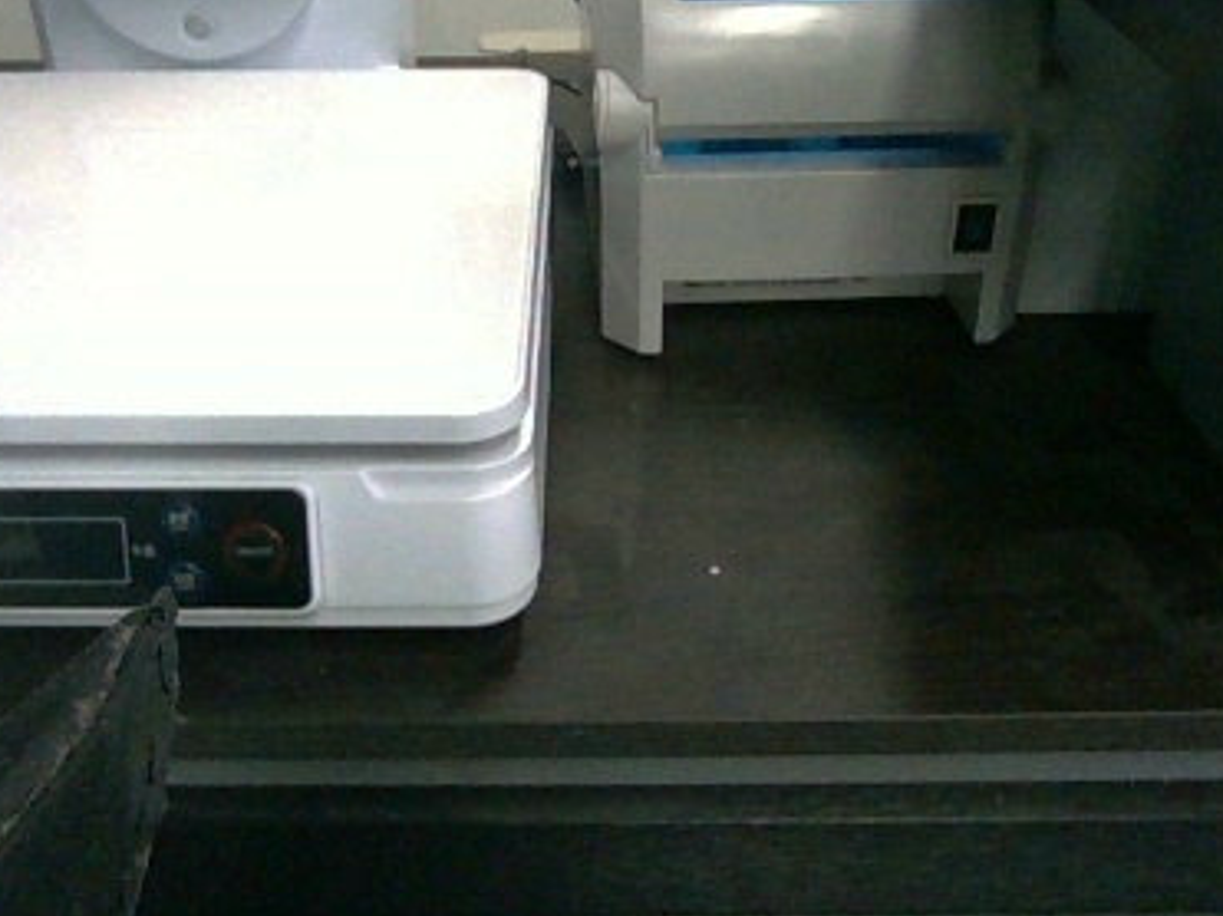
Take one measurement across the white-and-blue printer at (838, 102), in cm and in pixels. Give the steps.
True size: about 16.7 cm
Opposite edges: (595, 110), (1033, 97)
Apparent size = sqrt((1033 - 595)^2 + (110 - 97)^2) = 438 px
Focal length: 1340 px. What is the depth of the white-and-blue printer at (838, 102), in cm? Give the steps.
Distance = focal length * true size / apparent size = 1340 * 16.7 / 438 = 51.1 cm
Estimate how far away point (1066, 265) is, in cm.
56.4
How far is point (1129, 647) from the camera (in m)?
0.410
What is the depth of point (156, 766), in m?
0.098
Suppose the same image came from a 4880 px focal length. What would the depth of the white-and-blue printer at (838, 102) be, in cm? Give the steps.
Distance = focal length * true size / apparent size = 4880 * 16.7 / 438 = 186.1 cm
